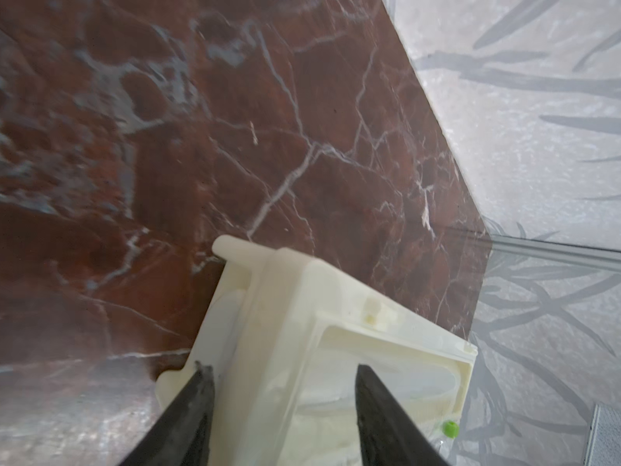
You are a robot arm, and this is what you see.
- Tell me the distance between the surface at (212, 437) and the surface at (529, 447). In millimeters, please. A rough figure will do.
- about 832 millimeters
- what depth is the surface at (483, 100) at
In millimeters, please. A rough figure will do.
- about 345 millimeters
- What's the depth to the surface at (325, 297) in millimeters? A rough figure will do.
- about 101 millimeters
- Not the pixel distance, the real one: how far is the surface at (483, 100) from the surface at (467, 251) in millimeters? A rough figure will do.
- about 283 millimeters
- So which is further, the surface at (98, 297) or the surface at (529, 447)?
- the surface at (529, 447)
